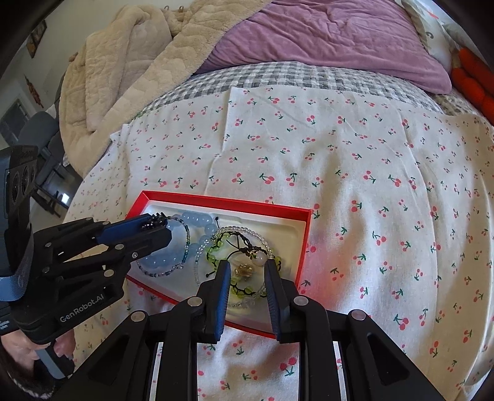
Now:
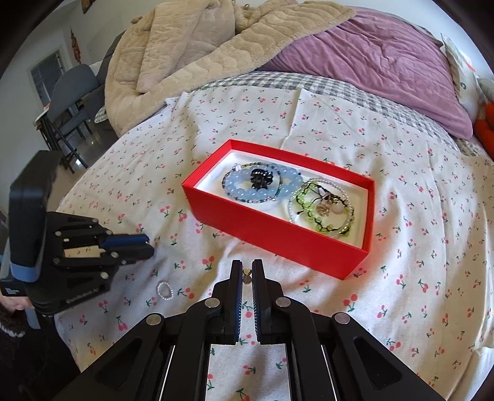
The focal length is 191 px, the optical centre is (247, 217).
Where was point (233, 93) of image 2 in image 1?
[164, 114]
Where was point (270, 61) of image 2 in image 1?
[206, 61]
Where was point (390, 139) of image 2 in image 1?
[349, 120]
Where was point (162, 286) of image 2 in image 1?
hidden
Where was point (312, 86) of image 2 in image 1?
[247, 79]
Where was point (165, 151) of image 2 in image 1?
[109, 202]
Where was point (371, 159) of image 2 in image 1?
[324, 157]
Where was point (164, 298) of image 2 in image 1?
hidden
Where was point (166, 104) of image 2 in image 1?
[111, 141]
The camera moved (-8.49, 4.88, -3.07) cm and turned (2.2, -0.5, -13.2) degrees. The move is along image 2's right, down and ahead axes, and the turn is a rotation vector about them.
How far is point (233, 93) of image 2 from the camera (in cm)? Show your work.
Match in image 1: (164, 114)
Lens distortion: too large to triangulate
Estimated depth ≈ 36.9 cm
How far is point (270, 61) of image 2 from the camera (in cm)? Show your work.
Match in image 1: (206, 61)
Lens distortion: too large to triangulate
Estimated depth ≈ 46.5 cm
